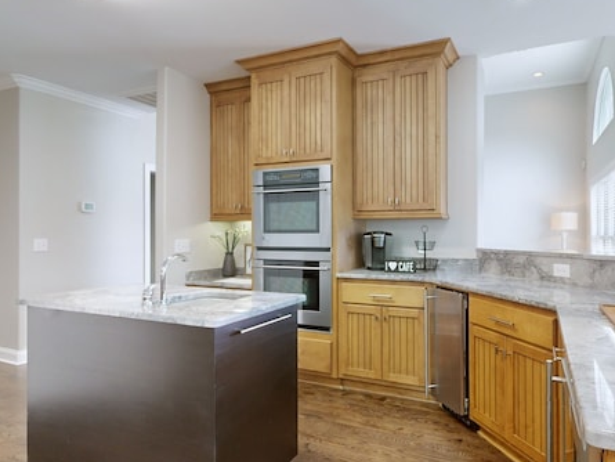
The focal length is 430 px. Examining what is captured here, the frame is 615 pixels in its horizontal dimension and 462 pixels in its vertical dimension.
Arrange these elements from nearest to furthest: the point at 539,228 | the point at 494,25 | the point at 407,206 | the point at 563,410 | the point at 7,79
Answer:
the point at 563,410, the point at 494,25, the point at 407,206, the point at 7,79, the point at 539,228

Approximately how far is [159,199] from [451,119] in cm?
249

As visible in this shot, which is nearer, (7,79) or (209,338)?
(209,338)

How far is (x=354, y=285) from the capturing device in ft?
10.3

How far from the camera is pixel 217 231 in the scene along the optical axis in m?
4.30

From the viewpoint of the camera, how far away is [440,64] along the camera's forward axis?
10.2ft

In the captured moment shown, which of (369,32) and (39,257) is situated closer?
(369,32)

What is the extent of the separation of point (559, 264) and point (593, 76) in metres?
4.11

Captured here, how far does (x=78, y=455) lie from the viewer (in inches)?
76.7

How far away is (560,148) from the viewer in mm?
5915

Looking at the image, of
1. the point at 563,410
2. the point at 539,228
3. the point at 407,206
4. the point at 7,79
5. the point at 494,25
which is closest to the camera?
the point at 563,410

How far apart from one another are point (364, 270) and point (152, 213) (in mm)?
3658

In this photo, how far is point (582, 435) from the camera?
2.59 ft

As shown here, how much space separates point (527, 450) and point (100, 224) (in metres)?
4.42

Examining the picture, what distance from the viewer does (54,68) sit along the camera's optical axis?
3.87 metres

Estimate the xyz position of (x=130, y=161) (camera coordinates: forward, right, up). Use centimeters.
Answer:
(509, -198, 79)

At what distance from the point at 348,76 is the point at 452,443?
2676 mm

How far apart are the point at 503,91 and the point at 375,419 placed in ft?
17.7

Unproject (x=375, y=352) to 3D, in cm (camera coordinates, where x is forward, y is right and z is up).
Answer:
(306, 49, -87)

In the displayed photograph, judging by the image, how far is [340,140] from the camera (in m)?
3.25

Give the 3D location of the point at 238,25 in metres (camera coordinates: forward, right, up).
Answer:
(2.90, -0.45, 1.36)

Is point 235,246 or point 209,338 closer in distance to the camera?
point 209,338

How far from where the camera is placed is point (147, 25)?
2968 mm
